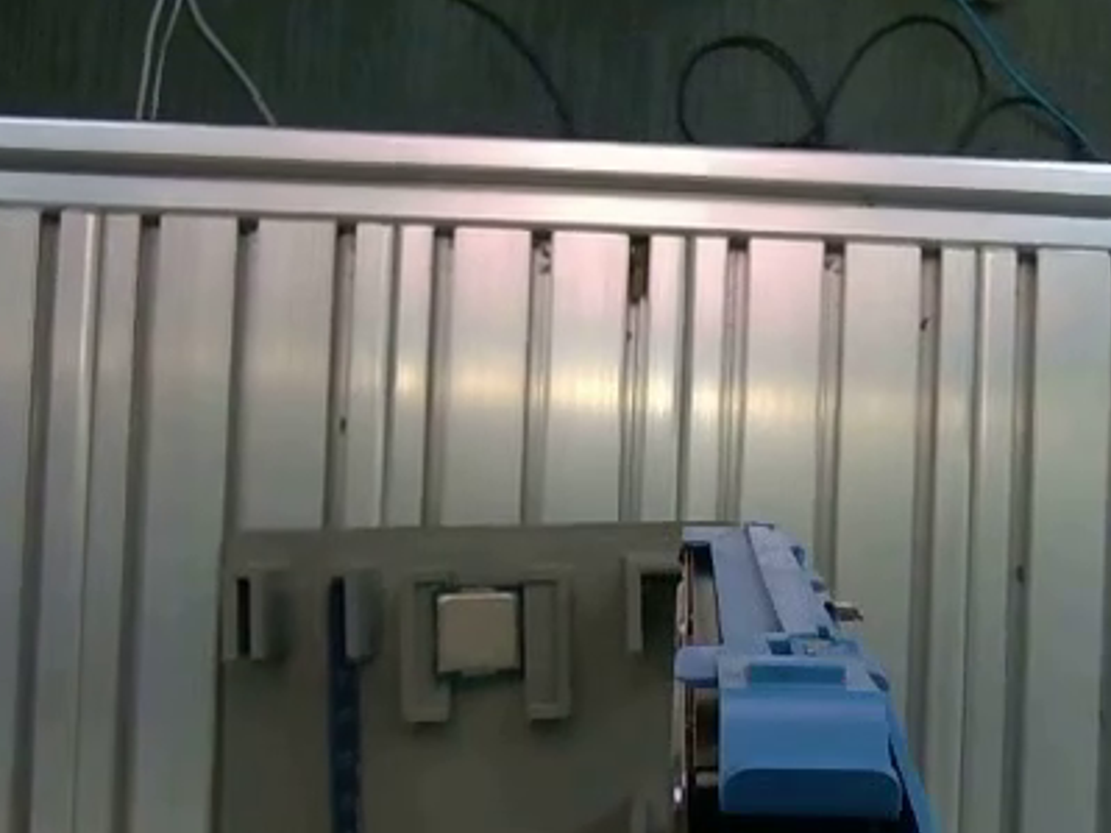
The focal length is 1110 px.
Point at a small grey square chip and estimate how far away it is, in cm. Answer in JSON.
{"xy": [477, 633], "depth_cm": 42.9}
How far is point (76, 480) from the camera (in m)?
0.444
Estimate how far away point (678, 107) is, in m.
1.301
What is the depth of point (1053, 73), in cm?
131.5
